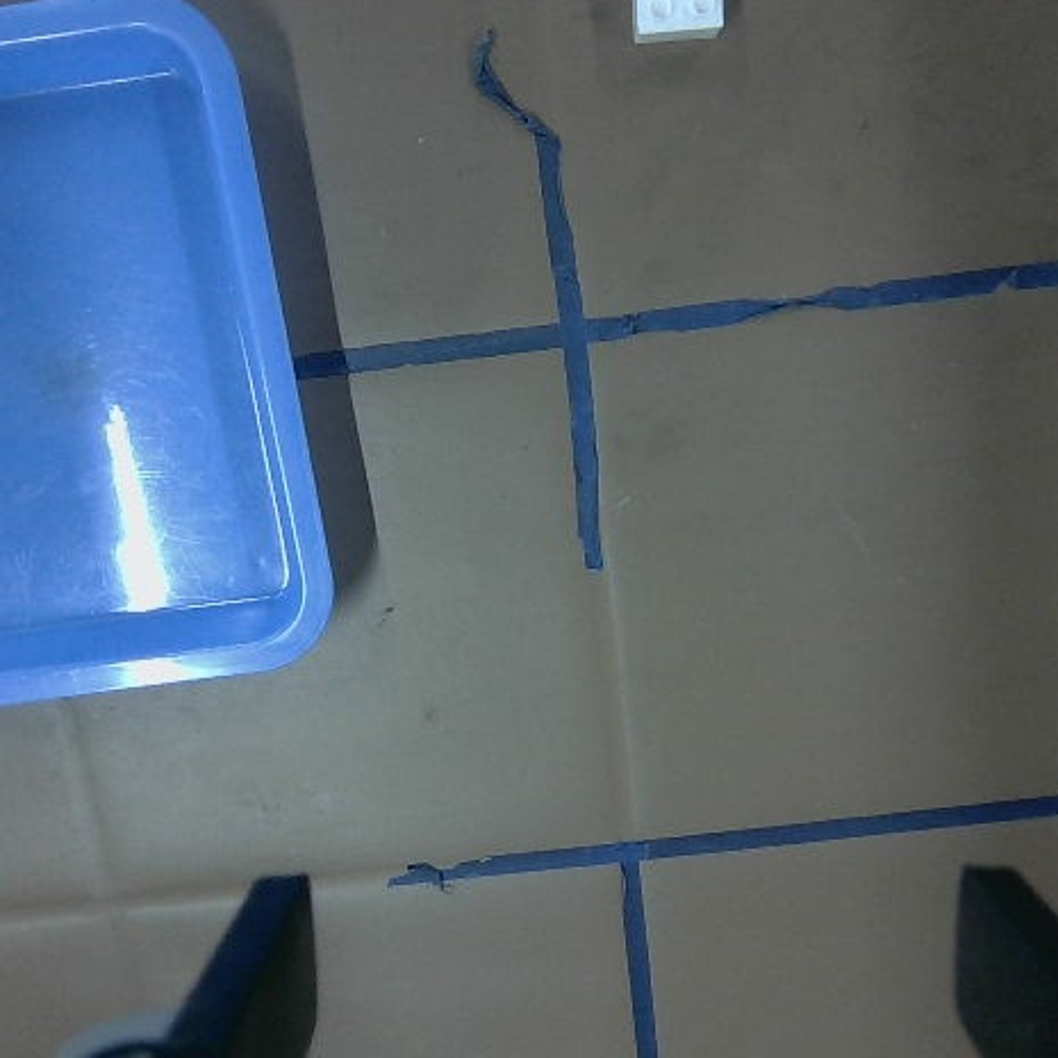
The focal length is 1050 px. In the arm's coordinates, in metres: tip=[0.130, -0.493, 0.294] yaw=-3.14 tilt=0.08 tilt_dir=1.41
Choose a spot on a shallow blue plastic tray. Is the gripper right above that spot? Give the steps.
Shallow blue plastic tray: at (69, 501)
Where the gripper would land: (589, 528)
Error right in the picture ≈ -0.223 m
Error up in the picture ≈ 0.014 m
Picture right, in the arm's axes = (cos(yaw), sin(yaw)) = (cos(-3.14), sin(-3.14)) = (-1.000, -0.002)
Picture up, in the arm's axes = (-sin(yaw), cos(yaw)) = (0.002, -1.000)
Move = error right × picture right + error up × picture up = -0.223 × (-1.000, -0.002) + 0.014 × (0.002, -1.000) = (0.223, -0.014) m
New position = tip + move = (0.130, -0.493) + (0.223, -0.014) = (0.353, -0.507) m
Length of the move = √(0.223² + (-0.014)²) = 0.223 m
Lined up (within 0.02 m)? 0.223 ≥ 0.02, so no
